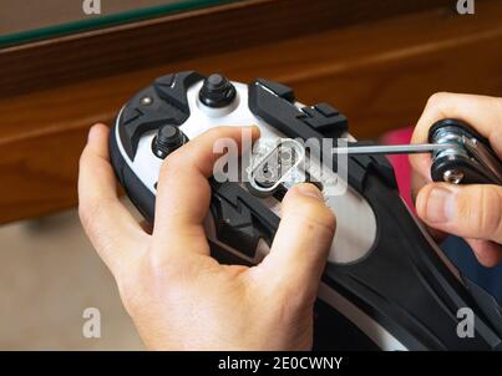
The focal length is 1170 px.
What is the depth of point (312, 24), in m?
0.772
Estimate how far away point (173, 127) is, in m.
0.602
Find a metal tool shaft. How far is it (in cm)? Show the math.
Position in the image: (394, 148)
Endpoints: (333, 151), (456, 146)
Apparent span = sqrt((456 - 333)^2 + (151 - 146)^2) = 123 px
Physical span: about 6.3 cm
Distance = focal length * physical span / apparent span = 1170 * 6.3 / 123 = 59.9 cm
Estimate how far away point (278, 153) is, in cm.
60.0
